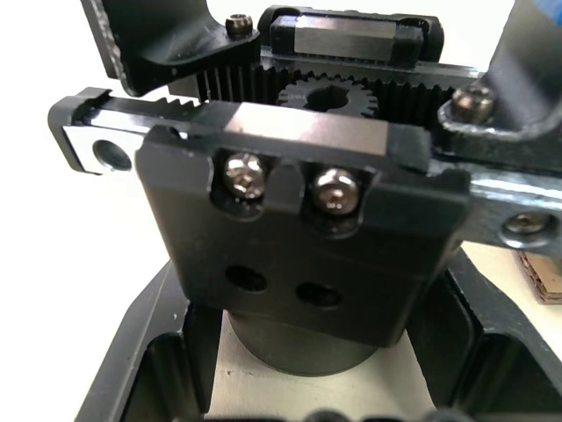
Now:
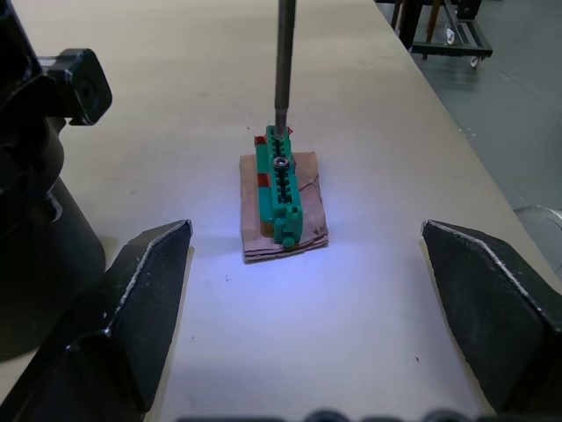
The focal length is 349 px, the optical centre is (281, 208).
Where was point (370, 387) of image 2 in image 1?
out of view
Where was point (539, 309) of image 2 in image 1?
on the gripper
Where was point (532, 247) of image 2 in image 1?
out of view
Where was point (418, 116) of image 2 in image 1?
out of view
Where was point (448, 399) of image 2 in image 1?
out of view
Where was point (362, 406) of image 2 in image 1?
out of view
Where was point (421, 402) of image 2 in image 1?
out of view
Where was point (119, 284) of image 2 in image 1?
on the gripper
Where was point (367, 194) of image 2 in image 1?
out of view
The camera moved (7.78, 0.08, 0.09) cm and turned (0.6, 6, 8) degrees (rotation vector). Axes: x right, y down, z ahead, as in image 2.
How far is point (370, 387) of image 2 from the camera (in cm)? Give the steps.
Same point in image 1: out of view, so can't triangulate
Depth by eye ≈ 8.2 cm
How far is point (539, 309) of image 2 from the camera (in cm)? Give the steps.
Same point in image 1: it moves with the camera, so can't triangulate
Depth by eye ≈ 6.0 cm
